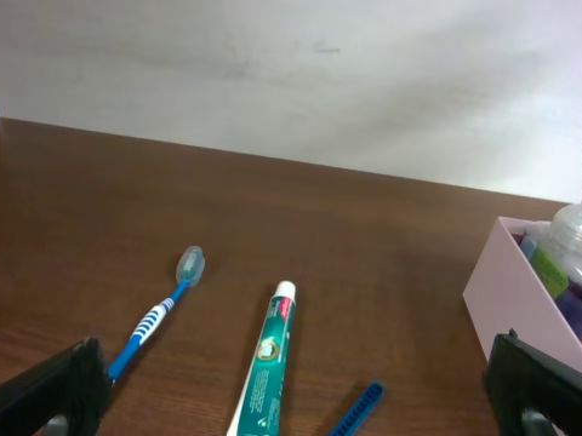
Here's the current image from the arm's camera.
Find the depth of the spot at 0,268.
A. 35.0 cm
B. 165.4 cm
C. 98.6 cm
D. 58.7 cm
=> A. 35.0 cm
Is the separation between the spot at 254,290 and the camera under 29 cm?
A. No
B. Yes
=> A. No
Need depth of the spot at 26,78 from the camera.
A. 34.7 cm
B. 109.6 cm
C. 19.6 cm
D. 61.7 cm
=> D. 61.7 cm
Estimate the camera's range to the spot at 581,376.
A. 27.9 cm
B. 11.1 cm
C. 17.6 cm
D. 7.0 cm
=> D. 7.0 cm
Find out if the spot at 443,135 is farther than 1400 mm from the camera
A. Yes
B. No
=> B. No
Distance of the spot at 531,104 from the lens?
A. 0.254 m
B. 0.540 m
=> B. 0.540 m
